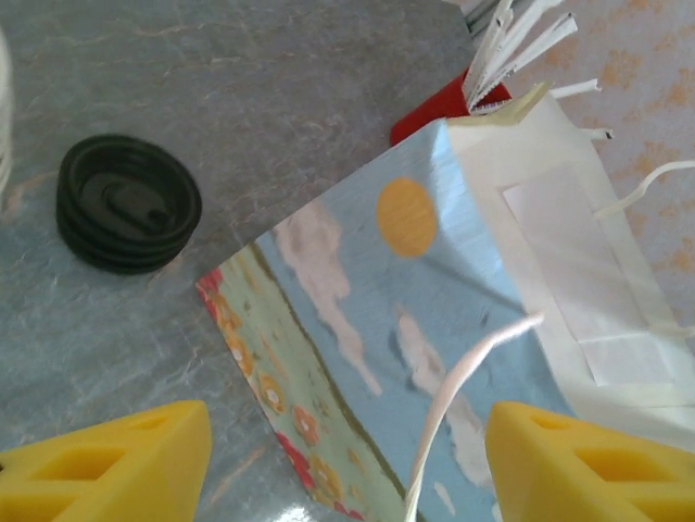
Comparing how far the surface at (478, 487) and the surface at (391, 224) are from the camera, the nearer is the surface at (391, 224).
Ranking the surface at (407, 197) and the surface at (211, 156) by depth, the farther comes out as the surface at (211, 156).
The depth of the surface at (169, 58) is 15.3in.
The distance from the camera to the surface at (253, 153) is 16.3in.
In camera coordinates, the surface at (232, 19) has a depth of 17.4in.
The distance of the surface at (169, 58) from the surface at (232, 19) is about 3.7in.
